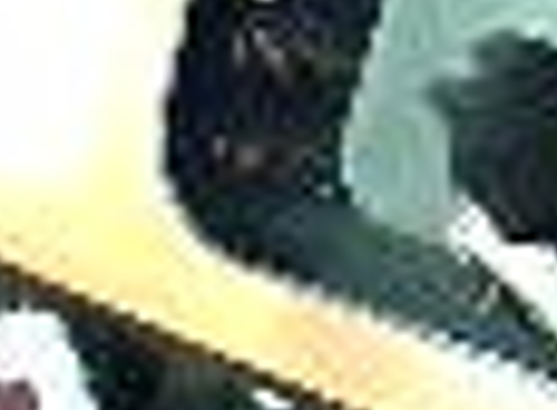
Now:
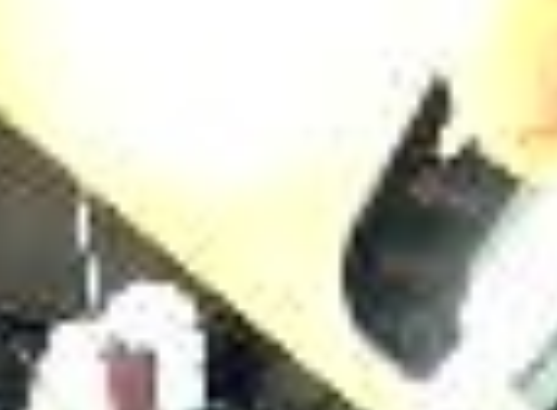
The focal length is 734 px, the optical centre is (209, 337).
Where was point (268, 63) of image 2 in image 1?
out of view
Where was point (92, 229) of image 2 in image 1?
out of view
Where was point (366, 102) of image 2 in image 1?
[162, 2]
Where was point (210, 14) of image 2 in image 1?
out of view
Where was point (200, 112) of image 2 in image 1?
out of view
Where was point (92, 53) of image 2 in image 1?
out of view
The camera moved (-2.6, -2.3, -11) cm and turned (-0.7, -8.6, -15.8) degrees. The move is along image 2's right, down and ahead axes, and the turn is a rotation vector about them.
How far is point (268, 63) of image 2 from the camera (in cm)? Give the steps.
Match in image 1: out of view, so can't triangulate
Depth by eye ~ 57.4 cm
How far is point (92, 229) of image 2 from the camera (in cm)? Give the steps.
Match in image 1: out of view, so can't triangulate
Depth by eye ~ 205.5 cm
